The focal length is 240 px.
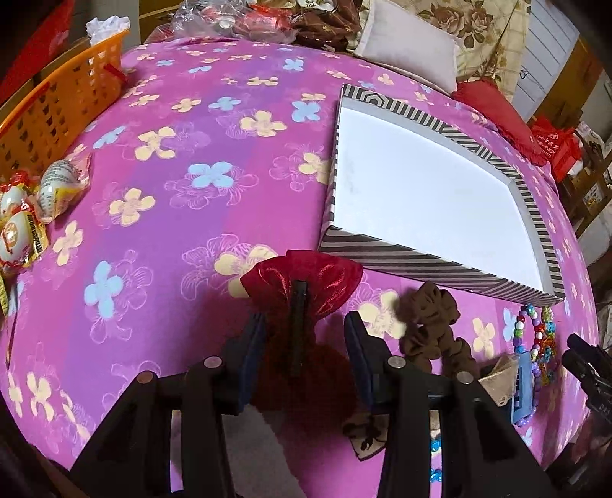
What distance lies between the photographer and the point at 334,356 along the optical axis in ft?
0.389

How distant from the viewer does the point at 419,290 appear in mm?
132

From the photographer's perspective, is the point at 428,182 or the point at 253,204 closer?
the point at 253,204

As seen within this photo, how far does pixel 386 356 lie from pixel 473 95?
0.926 meters

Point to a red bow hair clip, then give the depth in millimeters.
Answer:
(306, 283), 122 millimeters

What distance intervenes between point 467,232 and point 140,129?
1.223 ft

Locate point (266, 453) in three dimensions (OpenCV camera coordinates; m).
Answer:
(-0.022, 0.109, 0.096)

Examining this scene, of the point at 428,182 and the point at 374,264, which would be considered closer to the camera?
the point at 374,264

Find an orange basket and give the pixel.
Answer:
[57,110]

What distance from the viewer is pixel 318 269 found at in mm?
129

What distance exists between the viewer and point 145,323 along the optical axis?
0.115 m

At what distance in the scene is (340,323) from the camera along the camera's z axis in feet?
0.455

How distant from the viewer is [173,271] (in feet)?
0.436

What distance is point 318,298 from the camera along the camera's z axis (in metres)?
0.123

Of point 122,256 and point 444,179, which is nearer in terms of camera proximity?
point 122,256

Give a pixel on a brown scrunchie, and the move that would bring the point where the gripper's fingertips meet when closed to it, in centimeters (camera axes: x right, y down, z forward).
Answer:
(428, 321), offset (7.2, 0.3, -0.9)

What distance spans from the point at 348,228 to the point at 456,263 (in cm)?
8.1

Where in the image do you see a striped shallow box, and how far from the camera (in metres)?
[401, 264], 0.143 metres

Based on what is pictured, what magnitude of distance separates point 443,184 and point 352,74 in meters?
0.300

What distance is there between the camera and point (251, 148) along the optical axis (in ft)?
0.631

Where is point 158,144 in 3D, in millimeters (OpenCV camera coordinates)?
(-142, -107, 173)
